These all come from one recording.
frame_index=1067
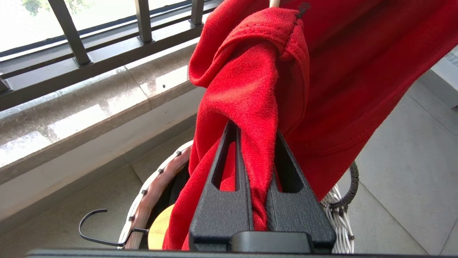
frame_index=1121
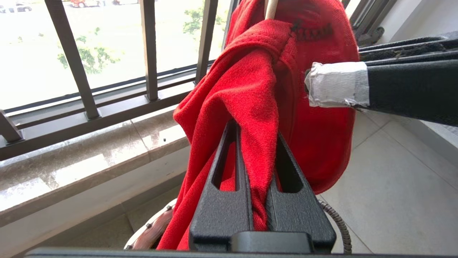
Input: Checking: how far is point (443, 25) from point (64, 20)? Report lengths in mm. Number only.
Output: 1429
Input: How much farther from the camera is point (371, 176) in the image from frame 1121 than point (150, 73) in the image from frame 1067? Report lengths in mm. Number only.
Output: 463
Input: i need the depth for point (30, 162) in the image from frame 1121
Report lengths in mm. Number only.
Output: 450
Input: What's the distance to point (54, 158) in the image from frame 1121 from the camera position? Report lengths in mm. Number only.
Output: 465
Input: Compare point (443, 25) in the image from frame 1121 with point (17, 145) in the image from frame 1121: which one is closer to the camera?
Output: point (17, 145) in the image from frame 1121
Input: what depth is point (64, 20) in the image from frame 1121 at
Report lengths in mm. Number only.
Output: 320
